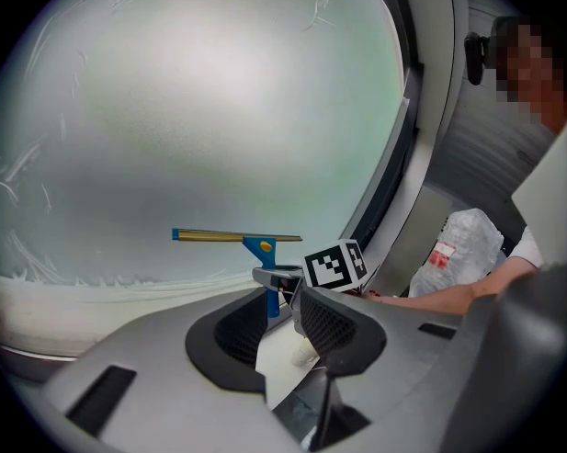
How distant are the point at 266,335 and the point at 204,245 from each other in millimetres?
629

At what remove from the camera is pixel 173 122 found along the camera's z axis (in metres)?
0.113

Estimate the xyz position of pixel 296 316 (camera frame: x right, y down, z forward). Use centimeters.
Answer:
(2.1, 14.9, 20.8)

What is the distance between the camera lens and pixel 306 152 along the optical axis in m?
0.286

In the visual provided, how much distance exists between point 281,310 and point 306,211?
24.62 inches

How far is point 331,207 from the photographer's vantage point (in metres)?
0.524

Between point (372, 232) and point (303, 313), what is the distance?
1.716 metres

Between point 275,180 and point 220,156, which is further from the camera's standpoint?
point 275,180

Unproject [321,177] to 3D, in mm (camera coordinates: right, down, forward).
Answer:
(107, -138, 373)

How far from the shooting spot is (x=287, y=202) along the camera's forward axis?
0.330m

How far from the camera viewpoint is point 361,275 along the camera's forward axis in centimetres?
17.3

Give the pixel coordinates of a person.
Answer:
(459, 298)

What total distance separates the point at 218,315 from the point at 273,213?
267 millimetres

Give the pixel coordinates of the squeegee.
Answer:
[238,236]

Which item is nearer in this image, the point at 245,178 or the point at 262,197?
the point at 245,178

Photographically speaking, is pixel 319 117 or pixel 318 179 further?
pixel 318 179

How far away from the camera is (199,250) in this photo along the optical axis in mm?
234

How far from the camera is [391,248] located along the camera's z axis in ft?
4.459

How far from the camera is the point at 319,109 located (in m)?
0.240
